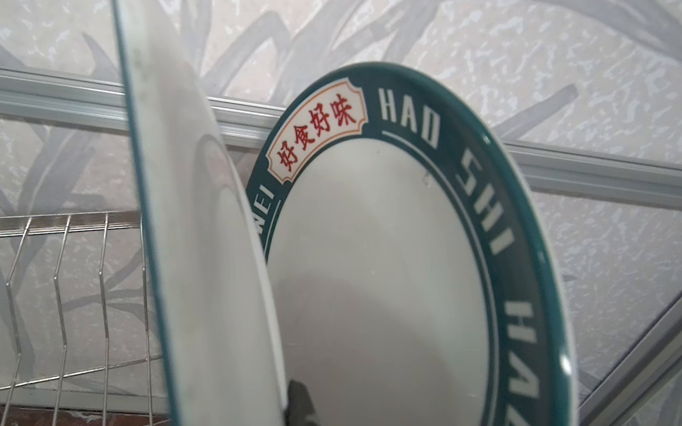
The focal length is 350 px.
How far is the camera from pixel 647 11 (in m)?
0.345

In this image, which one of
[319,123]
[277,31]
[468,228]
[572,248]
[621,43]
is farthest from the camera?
[572,248]

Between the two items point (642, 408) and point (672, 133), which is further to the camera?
point (642, 408)

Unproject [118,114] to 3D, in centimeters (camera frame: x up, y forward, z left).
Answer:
(7.4, 25.0, 17.8)

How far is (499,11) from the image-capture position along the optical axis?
0.316 m

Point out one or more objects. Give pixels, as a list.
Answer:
- green-rimmed plate (401, 286)

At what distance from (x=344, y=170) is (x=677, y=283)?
53.3 centimetres

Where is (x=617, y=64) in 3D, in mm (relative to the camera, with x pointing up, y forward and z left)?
(122, 365, -233)

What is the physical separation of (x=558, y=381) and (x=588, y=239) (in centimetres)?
44.4

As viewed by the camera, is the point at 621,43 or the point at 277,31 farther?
the point at 621,43

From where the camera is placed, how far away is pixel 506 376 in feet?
0.344

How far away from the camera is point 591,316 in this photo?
543 millimetres

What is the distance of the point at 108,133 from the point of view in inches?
11.27

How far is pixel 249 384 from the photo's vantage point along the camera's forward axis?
6.4cm

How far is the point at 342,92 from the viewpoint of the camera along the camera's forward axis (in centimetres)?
16.3

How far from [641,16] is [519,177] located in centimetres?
34.8

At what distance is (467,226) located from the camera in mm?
121

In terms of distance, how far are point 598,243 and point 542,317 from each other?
0.453 metres
